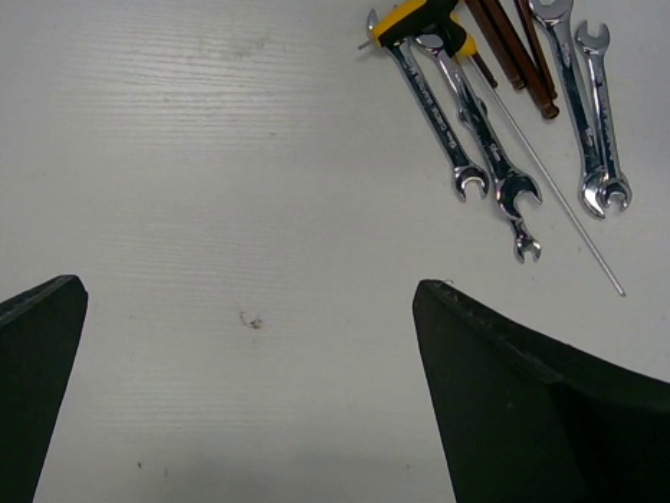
**In the left-right direction, how far is the yellow-handled key at [426, 10] from the fingers? Report lengths in cm.**
right by 10.8

**How far should the end effector advance along its axis to be level with the yellow-handled key at [426, 10]? Report lengths in cm.**
26.0

